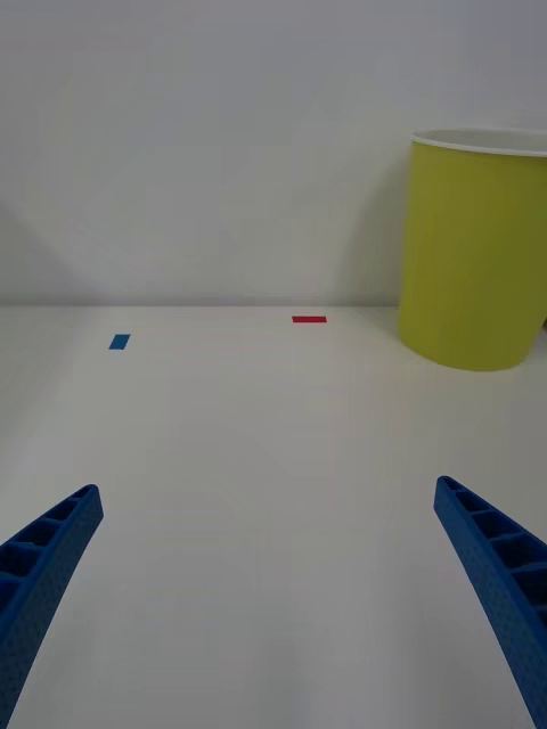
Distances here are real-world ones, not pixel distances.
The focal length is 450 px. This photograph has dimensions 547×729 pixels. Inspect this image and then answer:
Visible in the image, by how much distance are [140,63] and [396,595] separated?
0.571 metres

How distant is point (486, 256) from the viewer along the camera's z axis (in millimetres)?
435

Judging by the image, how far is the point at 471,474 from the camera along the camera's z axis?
0.378 m

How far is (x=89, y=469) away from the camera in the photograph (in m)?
0.378

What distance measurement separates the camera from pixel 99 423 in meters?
0.428

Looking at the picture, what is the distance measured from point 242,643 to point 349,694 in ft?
0.215

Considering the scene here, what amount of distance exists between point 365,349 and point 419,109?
287mm

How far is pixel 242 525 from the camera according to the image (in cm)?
33.4

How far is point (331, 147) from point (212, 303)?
0.260 meters

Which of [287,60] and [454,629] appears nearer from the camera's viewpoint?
[454,629]

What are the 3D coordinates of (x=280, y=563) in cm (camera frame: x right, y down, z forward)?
(0.6, 13.6, 30.8)

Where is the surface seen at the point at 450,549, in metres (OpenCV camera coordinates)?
(0.127, 0.130, 0.317)

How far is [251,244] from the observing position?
1.983 feet

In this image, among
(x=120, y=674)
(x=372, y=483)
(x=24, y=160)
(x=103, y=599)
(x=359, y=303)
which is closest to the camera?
(x=120, y=674)

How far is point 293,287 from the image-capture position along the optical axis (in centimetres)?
64.0

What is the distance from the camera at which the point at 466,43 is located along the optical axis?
487 mm

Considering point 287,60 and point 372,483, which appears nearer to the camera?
point 372,483

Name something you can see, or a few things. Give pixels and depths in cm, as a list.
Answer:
- green bin (476, 252): 43.6 cm
